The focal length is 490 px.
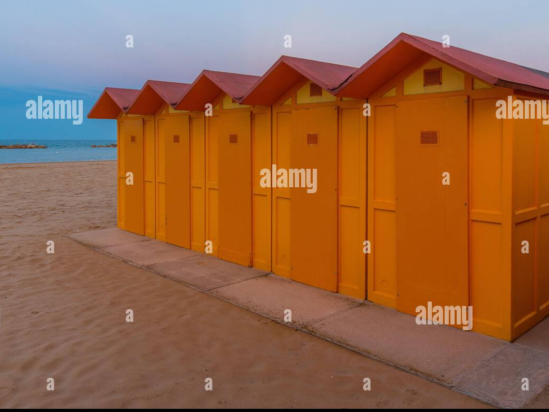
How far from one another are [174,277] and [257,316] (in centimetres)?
215

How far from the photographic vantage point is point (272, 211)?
7762 mm

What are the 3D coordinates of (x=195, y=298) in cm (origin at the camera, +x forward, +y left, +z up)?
(677, 108, -127)

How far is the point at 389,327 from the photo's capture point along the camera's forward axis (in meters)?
5.54

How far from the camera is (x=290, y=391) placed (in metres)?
4.26

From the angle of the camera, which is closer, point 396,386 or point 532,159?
point 396,386

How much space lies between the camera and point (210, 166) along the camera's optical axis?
9.14 metres

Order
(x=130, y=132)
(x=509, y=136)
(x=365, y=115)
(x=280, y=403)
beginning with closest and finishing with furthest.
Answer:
(x=280, y=403)
(x=509, y=136)
(x=365, y=115)
(x=130, y=132)

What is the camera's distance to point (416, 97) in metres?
5.62

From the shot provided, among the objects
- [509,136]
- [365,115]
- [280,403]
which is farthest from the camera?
[365,115]

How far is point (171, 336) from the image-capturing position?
5539 mm

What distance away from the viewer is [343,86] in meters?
5.80

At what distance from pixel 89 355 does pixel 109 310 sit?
4.48 feet

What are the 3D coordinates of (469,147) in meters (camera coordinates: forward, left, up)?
(5.17, -2.08, 0.62)

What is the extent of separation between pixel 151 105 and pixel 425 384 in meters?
8.15

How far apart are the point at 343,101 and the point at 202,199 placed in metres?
3.81

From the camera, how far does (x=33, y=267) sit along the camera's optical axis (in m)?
8.51

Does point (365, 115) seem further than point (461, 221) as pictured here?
Yes

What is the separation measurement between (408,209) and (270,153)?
8.93 ft

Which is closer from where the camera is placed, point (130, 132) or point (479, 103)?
point (479, 103)

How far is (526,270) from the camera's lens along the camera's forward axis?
5283 mm

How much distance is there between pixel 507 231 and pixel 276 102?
403cm

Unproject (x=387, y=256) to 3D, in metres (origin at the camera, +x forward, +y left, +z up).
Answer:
(6.19, -1.43, -0.63)
